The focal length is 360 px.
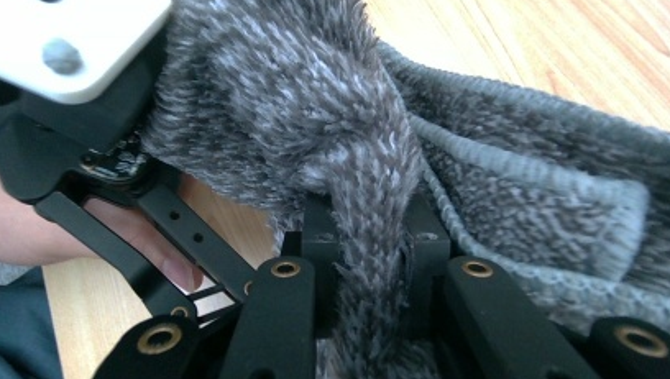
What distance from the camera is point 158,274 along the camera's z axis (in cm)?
10.4

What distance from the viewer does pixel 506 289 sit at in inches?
2.54

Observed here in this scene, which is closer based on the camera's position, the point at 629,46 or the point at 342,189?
the point at 342,189

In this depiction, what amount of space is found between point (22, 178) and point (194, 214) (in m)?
0.046

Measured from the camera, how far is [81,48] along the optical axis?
0.070 meters

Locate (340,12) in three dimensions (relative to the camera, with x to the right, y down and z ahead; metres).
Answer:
(0.001, -0.039, 0.077)

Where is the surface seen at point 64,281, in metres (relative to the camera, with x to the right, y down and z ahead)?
(-0.182, 0.062, 0.236)

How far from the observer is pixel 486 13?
22.9cm

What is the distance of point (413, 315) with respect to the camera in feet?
0.253

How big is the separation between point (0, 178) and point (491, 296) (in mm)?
125

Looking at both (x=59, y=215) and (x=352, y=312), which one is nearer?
(x=352, y=312)

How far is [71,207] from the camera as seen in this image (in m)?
0.100

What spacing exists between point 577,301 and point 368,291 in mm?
46

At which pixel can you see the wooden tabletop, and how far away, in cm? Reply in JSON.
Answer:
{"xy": [509, 45], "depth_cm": 22.1}

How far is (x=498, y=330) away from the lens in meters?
0.054

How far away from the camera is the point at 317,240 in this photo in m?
0.075

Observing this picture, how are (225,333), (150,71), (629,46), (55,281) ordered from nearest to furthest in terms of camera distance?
(225,333) < (150,71) < (629,46) < (55,281)

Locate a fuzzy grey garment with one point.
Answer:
(509,168)

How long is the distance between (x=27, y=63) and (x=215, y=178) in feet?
0.159
